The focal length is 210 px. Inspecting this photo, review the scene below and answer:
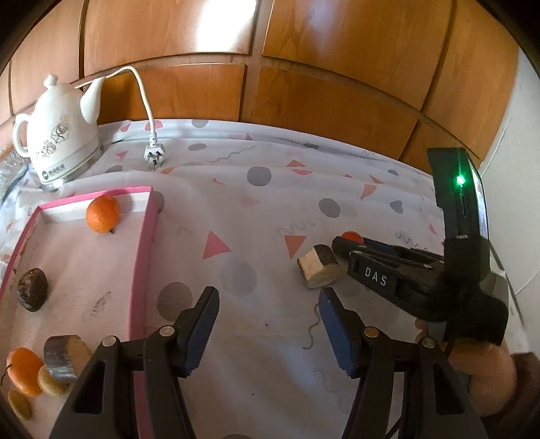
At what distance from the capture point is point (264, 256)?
7.63 inches

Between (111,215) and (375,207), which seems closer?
(111,215)

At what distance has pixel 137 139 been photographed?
30.6 centimetres

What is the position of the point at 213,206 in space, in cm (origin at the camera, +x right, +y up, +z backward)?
(-5.8, 3.0, -21.5)

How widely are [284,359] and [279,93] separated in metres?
0.40

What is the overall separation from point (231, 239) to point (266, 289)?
2.30 inches

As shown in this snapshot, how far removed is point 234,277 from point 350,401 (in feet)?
0.47

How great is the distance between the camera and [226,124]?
0.33 m

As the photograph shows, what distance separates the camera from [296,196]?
0.26 meters

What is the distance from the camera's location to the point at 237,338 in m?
0.14

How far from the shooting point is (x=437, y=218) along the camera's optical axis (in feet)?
1.04

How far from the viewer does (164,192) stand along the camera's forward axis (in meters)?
0.21

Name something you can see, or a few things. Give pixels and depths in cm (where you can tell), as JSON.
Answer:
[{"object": "pink tray", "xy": [143, 243], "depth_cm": 14.7}, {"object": "white electric kettle", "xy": [56, 135]}, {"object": "dark brown fruit", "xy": [33, 289]}]

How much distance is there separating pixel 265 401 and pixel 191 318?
0.09 m

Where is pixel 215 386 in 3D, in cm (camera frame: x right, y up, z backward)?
(-3.5, -10.1, -10.8)

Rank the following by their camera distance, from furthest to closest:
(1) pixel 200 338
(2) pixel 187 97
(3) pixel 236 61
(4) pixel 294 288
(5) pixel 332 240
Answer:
(2) pixel 187 97, (3) pixel 236 61, (5) pixel 332 240, (4) pixel 294 288, (1) pixel 200 338

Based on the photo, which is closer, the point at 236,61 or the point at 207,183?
the point at 207,183

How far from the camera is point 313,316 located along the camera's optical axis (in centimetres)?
16.0
